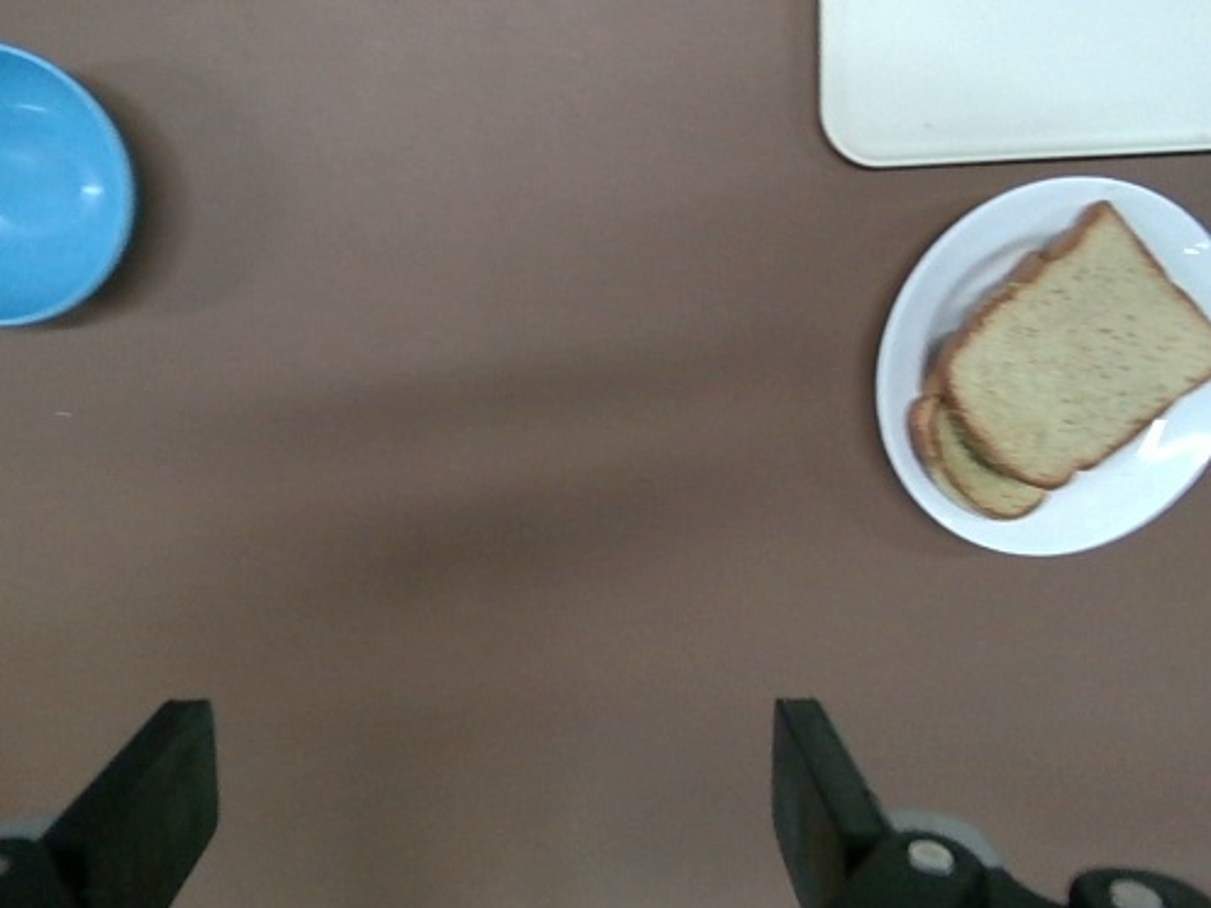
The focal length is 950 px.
### Find the distance between the speckled light-brown bread slice seen at (1077, 352) and the camera. [centimetres] A rough figure will do. Format: JSON
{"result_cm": 51}

### I need the width of the speckled light-brown bread slice seen at (1077, 352). [centimetres] A rough figure will do. Format: JSON
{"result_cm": 14}

